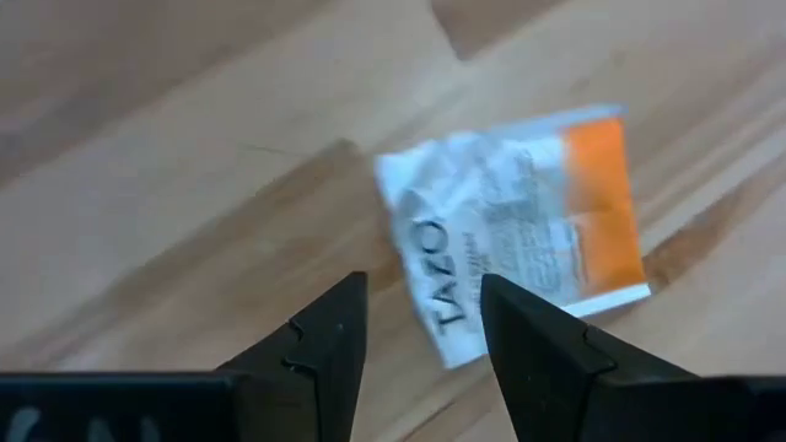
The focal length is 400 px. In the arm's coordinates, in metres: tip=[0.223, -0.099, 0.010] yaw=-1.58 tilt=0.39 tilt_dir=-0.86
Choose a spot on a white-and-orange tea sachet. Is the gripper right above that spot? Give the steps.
White-and-orange tea sachet: at (516, 233)
Spot straight below the gripper: (417, 283)
Offset right in the image ≈ 0.032 m
Offset up in the image ≈ 0.014 m
Image right, in the arm's axes = (cos(yaw), sin(yaw)) = (cos(-1.58), sin(-1.58)) = (-0.009, -1.000)
Image up, in the arm's axes = (-sin(yaw), cos(yaw)) = (1.000, -0.009)
Move = offset right × image right + offset up × image up = 0.032 × (-0.009, -1.000) + 0.014 × (1.000, -0.009) = (0.014, -0.032) m
Goal = tip + move = (0.223, -0.099) + (0.014, -0.032) = (0.237, -0.131) m
Length of the move = √(0.014² + (-0.032)²) = 0.035 m
Lined up (within 0.02 m)? 0.035 ≥ 0.02, so no
